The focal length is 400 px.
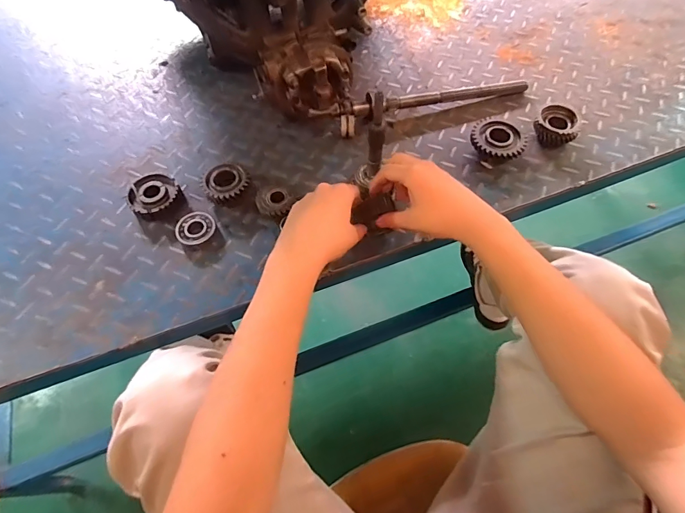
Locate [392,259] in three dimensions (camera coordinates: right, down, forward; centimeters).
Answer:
(6.8, 0.2, 54.1)

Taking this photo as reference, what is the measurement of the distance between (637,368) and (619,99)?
1.626ft

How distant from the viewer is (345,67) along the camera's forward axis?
55.9cm

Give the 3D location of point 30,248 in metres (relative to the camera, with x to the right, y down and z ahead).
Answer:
(-0.411, -0.013, 0.538)

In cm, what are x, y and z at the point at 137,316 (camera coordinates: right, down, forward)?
(-24.5, 7.0, 48.9)

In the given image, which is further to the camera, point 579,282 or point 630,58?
point 630,58

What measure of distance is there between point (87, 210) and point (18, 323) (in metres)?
0.165

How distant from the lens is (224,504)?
29.8 centimetres

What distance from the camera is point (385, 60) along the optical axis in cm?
70.7

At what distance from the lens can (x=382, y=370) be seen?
1.144 meters

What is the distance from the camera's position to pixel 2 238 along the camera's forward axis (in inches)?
21.45

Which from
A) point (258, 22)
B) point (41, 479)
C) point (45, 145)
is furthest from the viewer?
point (41, 479)

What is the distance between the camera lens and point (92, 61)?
0.716m

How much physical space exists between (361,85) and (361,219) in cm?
29.9

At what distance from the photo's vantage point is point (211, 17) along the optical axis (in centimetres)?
55.7

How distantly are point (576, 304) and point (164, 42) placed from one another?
80.1 centimetres

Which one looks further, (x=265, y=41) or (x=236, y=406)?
(x=265, y=41)

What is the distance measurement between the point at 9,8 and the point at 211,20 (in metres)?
0.568

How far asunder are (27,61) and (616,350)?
3.284 feet

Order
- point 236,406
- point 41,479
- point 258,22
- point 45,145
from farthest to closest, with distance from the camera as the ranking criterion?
1. point 41,479
2. point 45,145
3. point 258,22
4. point 236,406

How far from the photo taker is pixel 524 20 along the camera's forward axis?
29.02 inches

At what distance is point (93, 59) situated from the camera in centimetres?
71.8

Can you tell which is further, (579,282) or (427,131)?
(427,131)
